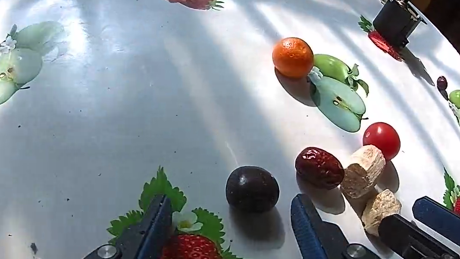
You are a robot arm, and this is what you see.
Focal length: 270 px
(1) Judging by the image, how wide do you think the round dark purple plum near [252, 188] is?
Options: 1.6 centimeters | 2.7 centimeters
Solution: 2.7 centimeters
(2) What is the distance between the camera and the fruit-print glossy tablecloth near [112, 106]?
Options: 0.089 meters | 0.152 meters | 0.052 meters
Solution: 0.152 meters
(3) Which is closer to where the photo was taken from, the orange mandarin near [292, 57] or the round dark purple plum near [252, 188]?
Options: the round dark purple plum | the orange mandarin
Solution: the round dark purple plum
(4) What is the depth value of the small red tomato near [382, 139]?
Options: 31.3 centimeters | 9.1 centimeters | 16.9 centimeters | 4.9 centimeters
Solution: 16.9 centimeters
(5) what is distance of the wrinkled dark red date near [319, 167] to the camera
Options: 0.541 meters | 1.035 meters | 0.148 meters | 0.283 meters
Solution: 0.148 meters
